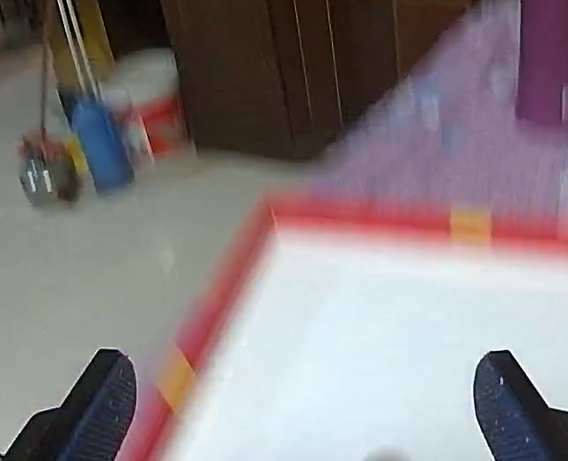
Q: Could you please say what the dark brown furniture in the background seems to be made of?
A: It seems to be wood.
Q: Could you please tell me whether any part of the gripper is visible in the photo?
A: Yes, the gripper's two dark fingertips are visible at the bottom.
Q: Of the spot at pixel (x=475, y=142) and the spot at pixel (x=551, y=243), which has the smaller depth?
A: Should be the spot at pixel (x=551, y=243).
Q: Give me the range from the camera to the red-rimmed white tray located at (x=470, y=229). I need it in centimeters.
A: Roughly 30.6 centimetres.
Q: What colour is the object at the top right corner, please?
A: Purple
